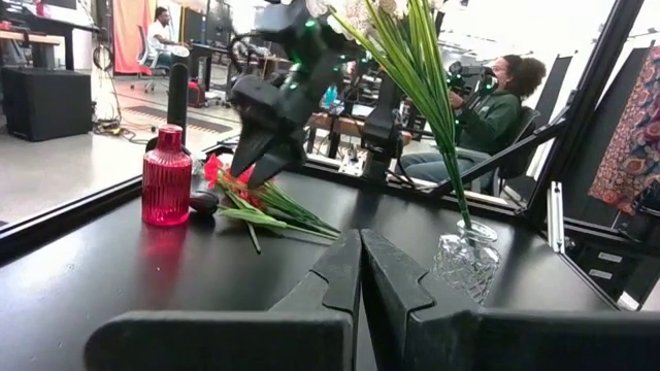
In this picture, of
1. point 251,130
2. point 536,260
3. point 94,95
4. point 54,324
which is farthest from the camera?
point 94,95

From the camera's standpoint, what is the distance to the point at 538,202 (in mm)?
701

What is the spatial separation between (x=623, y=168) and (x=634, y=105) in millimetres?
505

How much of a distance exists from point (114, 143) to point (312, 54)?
11.588ft

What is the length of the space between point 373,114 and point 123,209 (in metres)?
0.489

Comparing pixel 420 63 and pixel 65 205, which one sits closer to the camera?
pixel 420 63

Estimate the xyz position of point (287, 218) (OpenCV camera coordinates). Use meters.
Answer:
(-0.070, 0.048, 0.522)

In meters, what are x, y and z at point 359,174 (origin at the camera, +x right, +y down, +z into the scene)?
(0.062, -0.031, 0.770)

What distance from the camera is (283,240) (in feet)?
1.533

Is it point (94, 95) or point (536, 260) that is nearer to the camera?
point (536, 260)

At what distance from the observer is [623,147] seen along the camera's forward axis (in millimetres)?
2542

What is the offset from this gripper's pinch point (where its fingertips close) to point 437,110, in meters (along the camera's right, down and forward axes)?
(0.083, -0.088, 0.185)

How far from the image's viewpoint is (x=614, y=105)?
2728 mm

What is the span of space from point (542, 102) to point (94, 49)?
5.002 m

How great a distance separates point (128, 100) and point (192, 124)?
4.234ft

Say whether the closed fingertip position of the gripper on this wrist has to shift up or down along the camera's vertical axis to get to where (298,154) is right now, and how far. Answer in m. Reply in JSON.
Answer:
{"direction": "up", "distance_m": 0.067}

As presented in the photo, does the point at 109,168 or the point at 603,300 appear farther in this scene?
the point at 109,168

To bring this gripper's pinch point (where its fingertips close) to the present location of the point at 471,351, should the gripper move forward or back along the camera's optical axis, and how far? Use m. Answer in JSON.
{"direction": "back", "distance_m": 0.070}

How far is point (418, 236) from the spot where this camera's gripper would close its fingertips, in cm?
47.9

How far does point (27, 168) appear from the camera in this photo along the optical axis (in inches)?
94.16

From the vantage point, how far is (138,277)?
1.114 feet

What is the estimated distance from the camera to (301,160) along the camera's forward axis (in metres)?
0.480

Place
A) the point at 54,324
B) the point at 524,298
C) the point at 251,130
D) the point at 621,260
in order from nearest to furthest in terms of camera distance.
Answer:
1. the point at 54,324
2. the point at 251,130
3. the point at 524,298
4. the point at 621,260

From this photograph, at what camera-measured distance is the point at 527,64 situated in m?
2.054

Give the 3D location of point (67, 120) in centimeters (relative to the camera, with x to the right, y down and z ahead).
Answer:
(-247.2, -63.8, 308.2)

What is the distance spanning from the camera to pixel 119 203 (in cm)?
47.1

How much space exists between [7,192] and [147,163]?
8.000ft
